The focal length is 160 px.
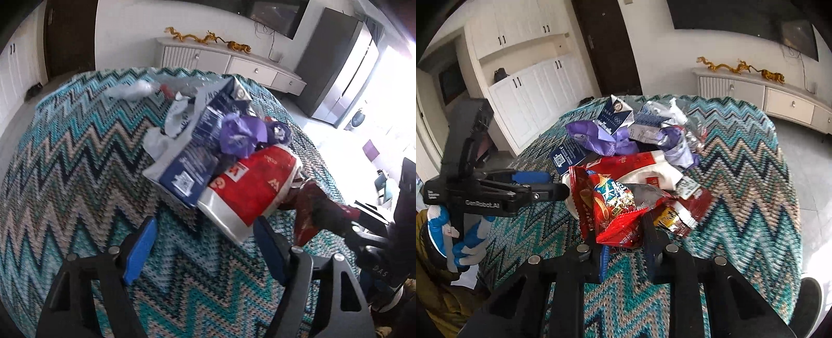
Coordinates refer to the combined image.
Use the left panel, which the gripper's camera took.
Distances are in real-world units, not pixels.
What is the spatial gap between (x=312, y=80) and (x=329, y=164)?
1.177 m

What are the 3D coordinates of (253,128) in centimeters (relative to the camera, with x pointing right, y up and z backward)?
(3.8, 3.7, -11.8)

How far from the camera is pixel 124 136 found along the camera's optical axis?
18.7 cm

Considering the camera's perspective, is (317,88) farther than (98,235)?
Yes

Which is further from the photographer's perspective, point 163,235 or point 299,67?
point 299,67

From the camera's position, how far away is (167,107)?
0.796 ft

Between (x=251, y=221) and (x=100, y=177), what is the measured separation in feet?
0.529

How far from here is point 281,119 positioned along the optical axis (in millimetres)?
321

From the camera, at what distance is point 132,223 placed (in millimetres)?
132

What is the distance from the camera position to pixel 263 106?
0.329m

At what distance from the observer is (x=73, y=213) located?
11.7cm

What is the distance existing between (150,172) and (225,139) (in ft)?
0.238

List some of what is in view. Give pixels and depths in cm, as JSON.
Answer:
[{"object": "navy carton", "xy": [198, 145], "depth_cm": 12.1}]

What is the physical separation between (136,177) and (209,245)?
102mm

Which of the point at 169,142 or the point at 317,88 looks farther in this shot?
the point at 317,88

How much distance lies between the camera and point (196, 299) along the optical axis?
4.21 inches

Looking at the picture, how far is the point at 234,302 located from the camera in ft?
0.360

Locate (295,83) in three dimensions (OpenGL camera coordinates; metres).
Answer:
(1.117, 1.151, -1.530)
